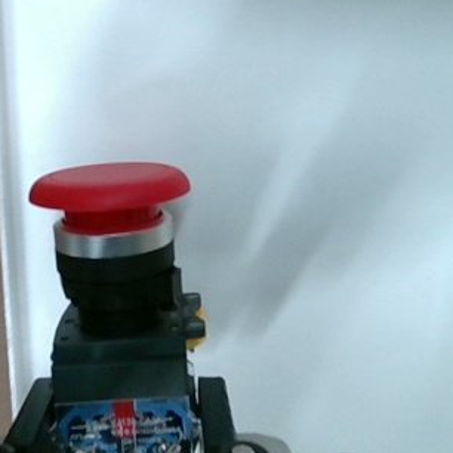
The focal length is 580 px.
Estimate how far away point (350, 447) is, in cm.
25.7
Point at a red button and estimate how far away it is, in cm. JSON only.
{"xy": [108, 197], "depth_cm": 13.6}
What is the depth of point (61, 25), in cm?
21.3
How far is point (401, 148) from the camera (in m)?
0.218
